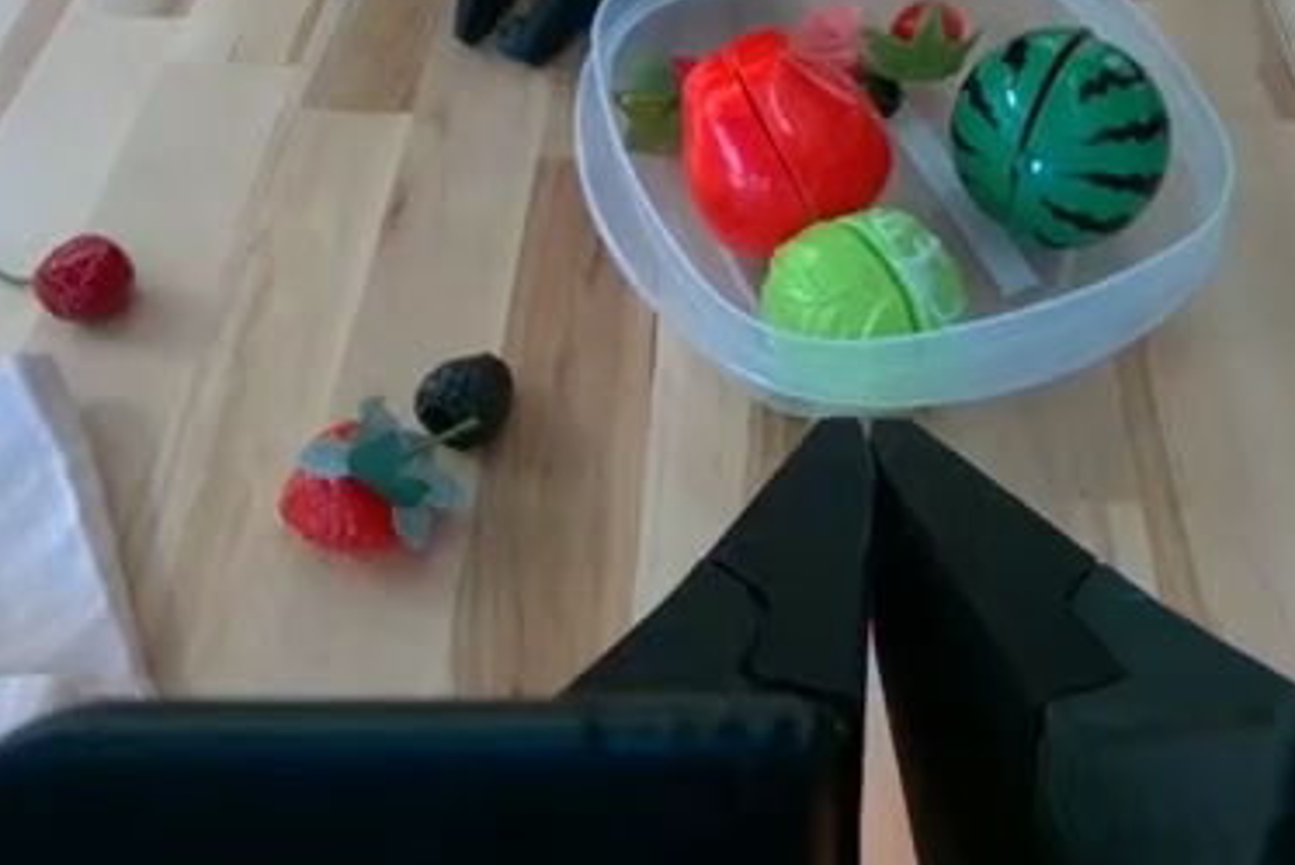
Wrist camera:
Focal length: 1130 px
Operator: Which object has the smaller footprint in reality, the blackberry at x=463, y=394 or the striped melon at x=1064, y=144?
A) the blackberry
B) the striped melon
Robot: A)
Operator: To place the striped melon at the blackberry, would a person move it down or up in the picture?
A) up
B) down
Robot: B)
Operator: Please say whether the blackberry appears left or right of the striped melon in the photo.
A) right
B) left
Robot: B)
